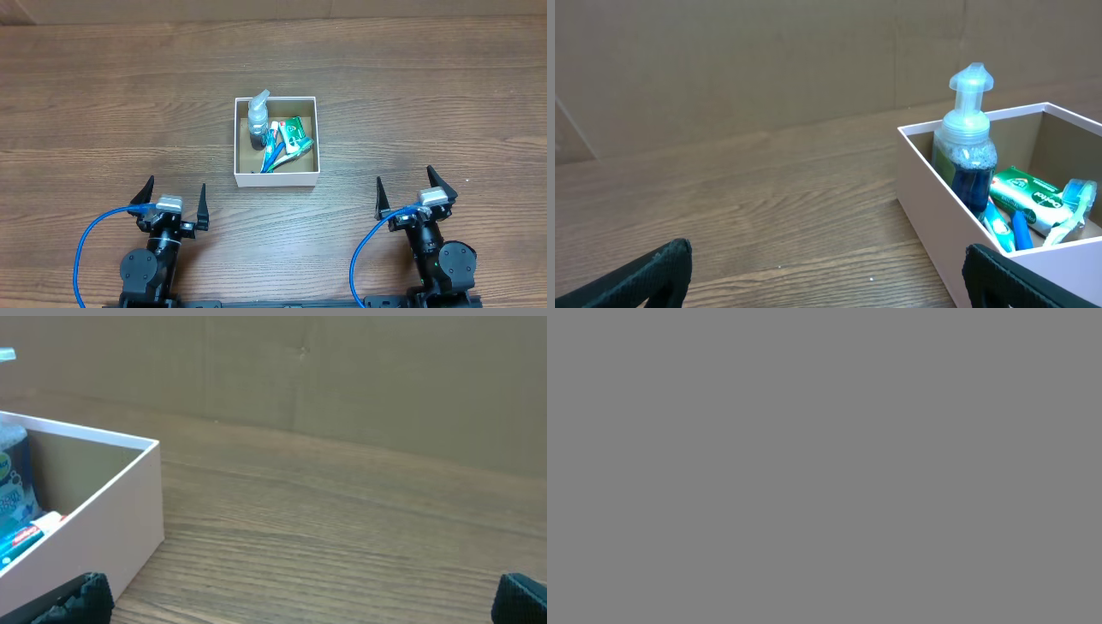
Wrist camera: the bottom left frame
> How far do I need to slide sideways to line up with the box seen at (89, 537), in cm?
13.5 to the left
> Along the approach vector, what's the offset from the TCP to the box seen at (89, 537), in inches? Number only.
5.5
